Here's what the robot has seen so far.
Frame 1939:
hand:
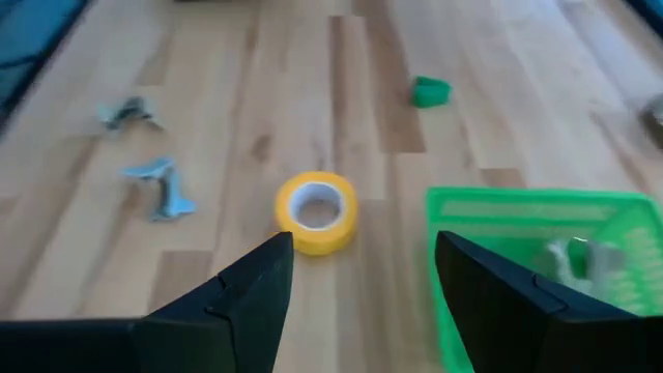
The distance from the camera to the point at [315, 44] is 40.4 cm.
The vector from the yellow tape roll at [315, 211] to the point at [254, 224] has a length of 5.1 cm.
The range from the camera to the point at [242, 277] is 7.3 cm.
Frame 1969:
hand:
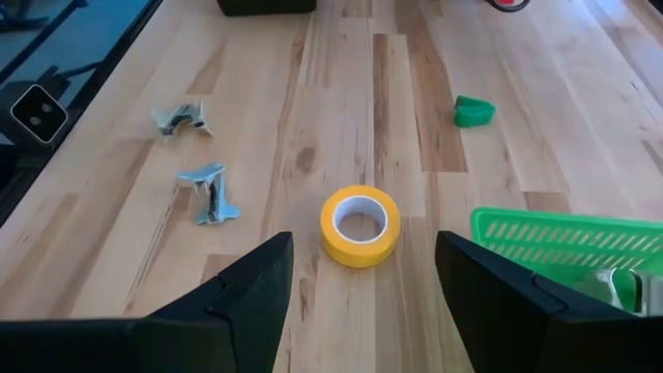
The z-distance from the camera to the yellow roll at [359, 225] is 28.4 cm.
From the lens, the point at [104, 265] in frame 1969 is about 26.5 cm away.
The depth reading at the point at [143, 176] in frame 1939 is 24.3 cm.
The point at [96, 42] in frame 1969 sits 44.2 cm from the camera.
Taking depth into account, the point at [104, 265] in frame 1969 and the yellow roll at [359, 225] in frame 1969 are 20.8 cm apart.
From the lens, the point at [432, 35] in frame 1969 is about 44.6 cm away.
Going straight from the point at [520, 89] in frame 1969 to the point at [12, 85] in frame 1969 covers 51.5 cm.
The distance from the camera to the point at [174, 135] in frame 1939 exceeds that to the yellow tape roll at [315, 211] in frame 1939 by 4.4 cm.
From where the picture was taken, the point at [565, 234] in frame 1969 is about 22.6 cm away.
